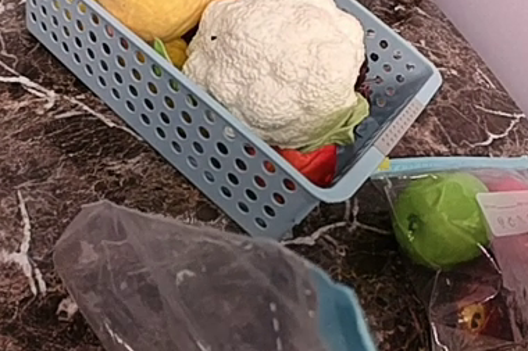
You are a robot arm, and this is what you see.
To grasp the green apple, what opening width is needed? No need to be exact.
approx. 7 cm

depth of the cauliflower
No need to be exact.
approx. 23 cm

Camera-to-green apple range? No need to be exact.
approx. 31 cm

